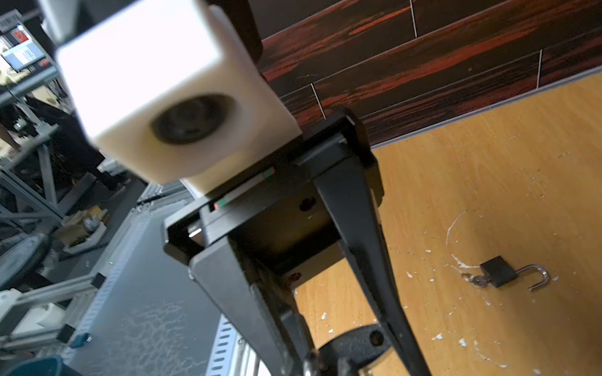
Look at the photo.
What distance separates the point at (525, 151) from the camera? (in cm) About 47.8 cm.
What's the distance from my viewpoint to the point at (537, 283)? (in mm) About 335 mm.
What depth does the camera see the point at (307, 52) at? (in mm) About 628 mm.
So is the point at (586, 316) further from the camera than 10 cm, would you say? Yes.
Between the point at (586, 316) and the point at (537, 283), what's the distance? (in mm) About 52 mm.
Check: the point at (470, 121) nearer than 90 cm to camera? Yes.
